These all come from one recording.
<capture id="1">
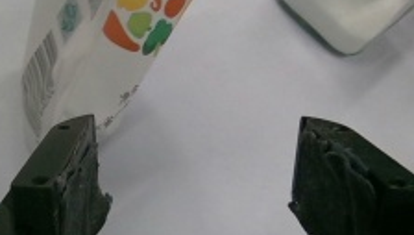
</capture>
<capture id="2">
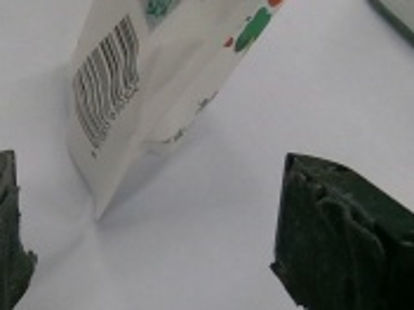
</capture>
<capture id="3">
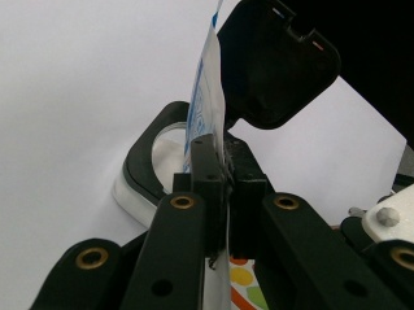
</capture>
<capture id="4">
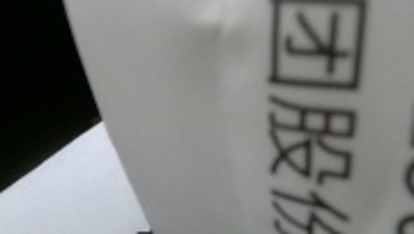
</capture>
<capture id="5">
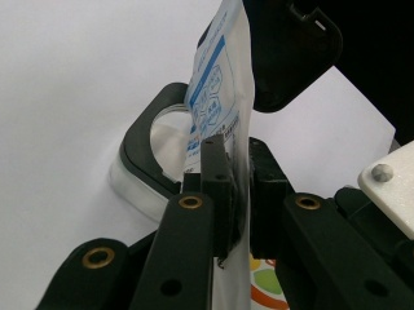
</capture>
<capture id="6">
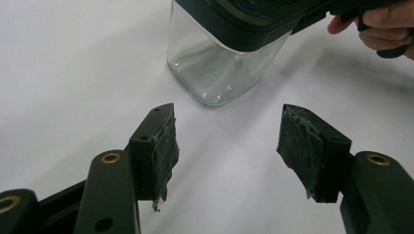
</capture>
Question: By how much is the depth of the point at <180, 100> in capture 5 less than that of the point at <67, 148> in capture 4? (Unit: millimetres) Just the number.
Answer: 240

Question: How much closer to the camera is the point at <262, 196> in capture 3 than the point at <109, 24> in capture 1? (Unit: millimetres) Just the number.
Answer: 30

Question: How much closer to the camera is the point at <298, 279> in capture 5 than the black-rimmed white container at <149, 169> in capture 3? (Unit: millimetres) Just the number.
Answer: 103

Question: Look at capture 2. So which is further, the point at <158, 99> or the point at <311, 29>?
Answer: point at <311, 29>

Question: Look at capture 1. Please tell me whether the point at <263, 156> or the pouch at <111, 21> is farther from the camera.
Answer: point at <263, 156>

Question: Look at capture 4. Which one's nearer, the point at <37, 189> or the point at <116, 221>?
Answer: point at <116, 221>

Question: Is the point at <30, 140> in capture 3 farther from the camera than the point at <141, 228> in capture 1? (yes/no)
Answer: Yes

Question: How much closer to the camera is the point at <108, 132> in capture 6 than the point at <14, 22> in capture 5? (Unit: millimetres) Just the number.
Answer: 92

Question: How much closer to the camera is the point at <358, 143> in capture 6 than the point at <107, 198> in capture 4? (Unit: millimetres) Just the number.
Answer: 148

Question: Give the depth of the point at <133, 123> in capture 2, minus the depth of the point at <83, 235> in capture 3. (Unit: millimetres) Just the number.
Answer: -91

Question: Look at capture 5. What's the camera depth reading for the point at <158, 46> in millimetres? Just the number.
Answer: 301

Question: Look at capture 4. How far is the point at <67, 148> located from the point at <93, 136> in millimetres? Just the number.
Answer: 26

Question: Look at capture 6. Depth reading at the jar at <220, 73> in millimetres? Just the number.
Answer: 172

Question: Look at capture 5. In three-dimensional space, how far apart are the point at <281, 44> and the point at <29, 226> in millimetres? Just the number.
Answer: 211

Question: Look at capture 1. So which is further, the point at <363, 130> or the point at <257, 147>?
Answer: point at <363, 130>

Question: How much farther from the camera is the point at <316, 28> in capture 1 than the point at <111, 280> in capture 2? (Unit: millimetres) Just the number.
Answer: 121

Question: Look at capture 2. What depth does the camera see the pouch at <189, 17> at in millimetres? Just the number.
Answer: 117

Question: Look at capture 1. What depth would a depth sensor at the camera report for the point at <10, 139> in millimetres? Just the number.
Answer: 148

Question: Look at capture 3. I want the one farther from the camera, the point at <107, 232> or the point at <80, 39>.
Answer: point at <80, 39>

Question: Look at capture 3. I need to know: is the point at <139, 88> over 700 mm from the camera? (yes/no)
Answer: No

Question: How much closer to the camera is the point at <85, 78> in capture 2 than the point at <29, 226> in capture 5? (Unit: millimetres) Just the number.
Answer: 51

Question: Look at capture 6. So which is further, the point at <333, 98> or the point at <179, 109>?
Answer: point at <333, 98>

